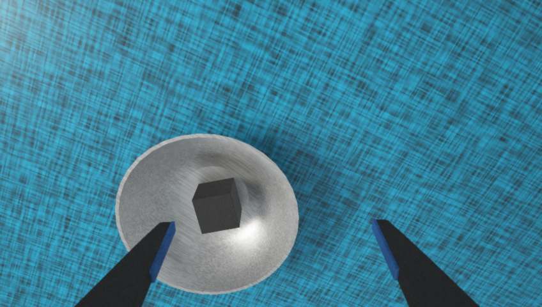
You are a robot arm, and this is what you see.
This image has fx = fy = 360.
[request] gripper to the spot at (192, 89) move?? left right up down fwd back
Answer in meters. Roughly is fine.
[reply] 0.07 left, then 0.03 up, then 0.16 forward
[request] Give the horizontal offset in the image from the fingertips to the cube at (217, 206). Answer in meters. Roughly is fine.
[reply] 0.05 left
[request] To get my fingers lined up with the bowl at (216, 253), which way and how far do I move sideways? Answer in meters. Roughly is fine.
[reply] 0.06 left
[request] how much the gripper must go left-right, up-down and front-back for touching the spot at (505, 275)? Answer in meters. Roughly is fine.
[reply] 0.26 right, then 0.17 down, then 0.16 forward
[request] Would a 0.2 m advance of the TCP along its approach vector fall short of the cube at (217, 206)? Write 1 for yes and 0 for no.
[reply] 0
[request] How far in front of the end effector tip, along its axis, is the bowl at (216, 253)? Answer in meters. Roughly is fine. Just the number.
[reply] 0.14
